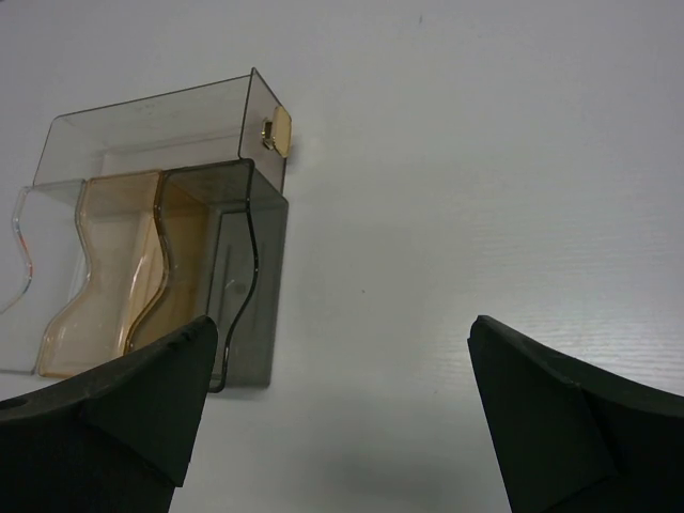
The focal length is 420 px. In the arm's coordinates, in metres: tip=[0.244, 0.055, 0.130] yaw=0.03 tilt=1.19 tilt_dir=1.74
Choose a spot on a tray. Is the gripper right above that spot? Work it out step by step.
Tray: pixel (160, 122)
Where the gripper would land: (417, 361)
Error right in the image ≈ -0.225 m
Error up in the image ≈ 0.228 m
Image right, in the arm's axes = (cos(yaw), sin(yaw)) = (cos(0.03), sin(0.03)) = (1.000, 0.030)
Image up, in the arm's axes = (-sin(yaw), cos(yaw)) = (-0.030, 1.000)
Move = error right · image right + error up · image up = -0.225 · (1.000, 0.030) + 0.228 · (-0.030, 1.000) = (-0.232, 0.221) m
New position = tip + move = (0.244, 0.055) + (-0.232, 0.221) = (0.012, 0.276) m
Distance to move = √((-0.232)² + 0.221²) = 0.320 m
Lined up (within 0.02 m)? 0.320 ≥ 0.02, so no
